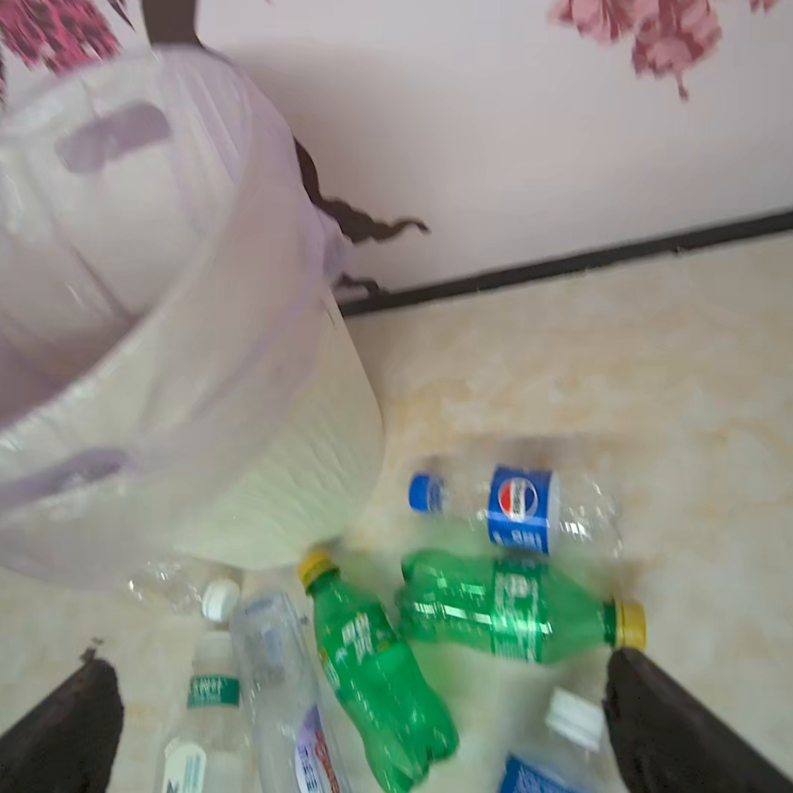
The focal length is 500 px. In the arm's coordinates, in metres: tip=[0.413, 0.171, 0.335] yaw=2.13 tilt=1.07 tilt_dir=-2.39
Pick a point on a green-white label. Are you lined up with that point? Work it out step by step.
Green-white label: at (517, 612)
Spot straight below the gripper: (504, 720)
Error right in the image ≈ 0.023 m
Error up in the image ≈ 0.054 m
Image right, in the arm's axes = (cos(yaw), sin(yaw)) = (cos(2.13), sin(2.13)) = (-0.531, 0.848)
Image up, in the arm's axes = (-sin(yaw), cos(yaw)) = (-0.848, -0.531)
Move = error right · image right + error up · image up = 0.023 · (-0.531, 0.848) + 0.054 · (-0.848, -0.531) = (-0.058, -0.009) m
Target = tip + move = (0.413, 0.171) + (-0.058, -0.009) = (0.355, 0.162) m
Distance to move = √((-0.058)² + (-0.009)²) = 0.059 m
Lined up (within 0.02 m)? 0.059 ≥ 0.02, so no
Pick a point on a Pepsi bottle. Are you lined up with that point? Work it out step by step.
Pepsi bottle: at (537, 511)
Spot straight below the gripper: (504, 720)
Error right in the image ≈ 0.047 m
Error up in the image ≈ 0.115 m
Image right, in the arm's axes = (cos(yaw), sin(yaw)) = (cos(2.13), sin(2.13)) = (-0.531, 0.848)
Image up, in the arm's axes = (-sin(yaw), cos(yaw)) = (-0.848, -0.531)
Move = error right · image right + error up · image up = 0.047 · (-0.531, 0.848) + 0.115 · (-0.848, -0.531) = (-0.122, -0.021) m
Target = tip + move = (0.413, 0.171) + (-0.122, -0.021) = (0.291, 0.150) m
Distance to move = √((-0.122)² + (-0.021)²) = 0.124 m
Lined up (within 0.02 m)? 0.124 ≥ 0.02, so no
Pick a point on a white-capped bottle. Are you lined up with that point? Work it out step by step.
White-capped bottle: at (300, 767)
Spot straight below the gripper: (504, 720)
Error right in the image ≈ -0.129 m
Error up in the image ≈ -0.023 m
Image right, in the arm's axes = (cos(yaw), sin(yaw)) = (cos(2.13), sin(2.13)) = (-0.531, 0.848)
Image up, in the arm's axes = (-sin(yaw), cos(yaw)) = (-0.848, -0.531)
Move = error right · image right + error up · image up = -0.129 · (-0.531, 0.848) + (-0.023) · (-0.848, -0.531) = (0.088, -0.097) m
Target = tip + move = (0.413, 0.171) + (0.088, -0.097) = (0.501, 0.074) m
Distance to move = √(0.088² + (-0.097)²) = 0.131 m
Lined up (within 0.02 m)? 0.131 ≥ 0.02, so no
